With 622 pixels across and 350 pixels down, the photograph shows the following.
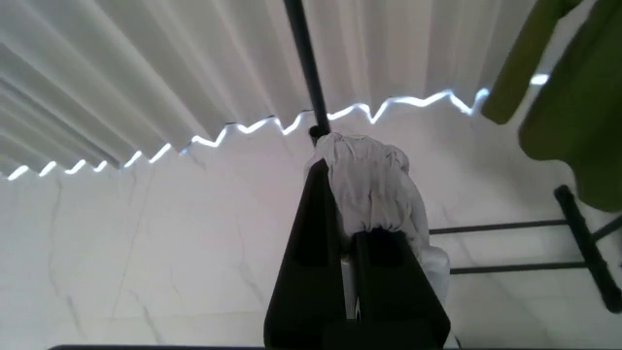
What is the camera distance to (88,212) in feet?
5.086

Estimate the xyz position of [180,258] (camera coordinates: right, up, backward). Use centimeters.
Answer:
(-54.2, -34.1, -132.0)

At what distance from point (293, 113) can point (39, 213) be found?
1.425m

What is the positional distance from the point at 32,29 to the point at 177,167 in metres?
0.746

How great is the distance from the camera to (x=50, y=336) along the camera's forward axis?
1.227m

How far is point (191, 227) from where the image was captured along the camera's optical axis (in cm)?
138.3

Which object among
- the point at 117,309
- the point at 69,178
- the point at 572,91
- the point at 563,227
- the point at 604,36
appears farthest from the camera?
the point at 69,178

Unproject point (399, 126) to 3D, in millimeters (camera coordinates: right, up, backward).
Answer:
(408, 226, -1405)

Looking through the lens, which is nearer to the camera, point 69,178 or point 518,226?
point 518,226

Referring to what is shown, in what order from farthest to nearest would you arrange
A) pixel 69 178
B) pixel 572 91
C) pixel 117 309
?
pixel 69 178, pixel 117 309, pixel 572 91

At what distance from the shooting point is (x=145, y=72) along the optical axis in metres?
1.233

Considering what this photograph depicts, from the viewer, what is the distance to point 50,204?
5.341 feet

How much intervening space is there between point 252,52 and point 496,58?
929 mm

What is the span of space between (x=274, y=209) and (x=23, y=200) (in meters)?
1.437

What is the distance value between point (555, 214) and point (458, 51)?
694 mm

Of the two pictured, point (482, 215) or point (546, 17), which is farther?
point (482, 215)

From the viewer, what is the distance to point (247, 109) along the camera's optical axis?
1.487m

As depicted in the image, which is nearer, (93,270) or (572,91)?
(572,91)

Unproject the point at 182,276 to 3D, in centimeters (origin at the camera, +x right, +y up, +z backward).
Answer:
(-51.5, -40.4, -127.3)

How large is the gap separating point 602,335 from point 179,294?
1.397 meters

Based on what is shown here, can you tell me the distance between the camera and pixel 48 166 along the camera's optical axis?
1.742 metres

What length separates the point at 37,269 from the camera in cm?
144.1

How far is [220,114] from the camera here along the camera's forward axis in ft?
5.041
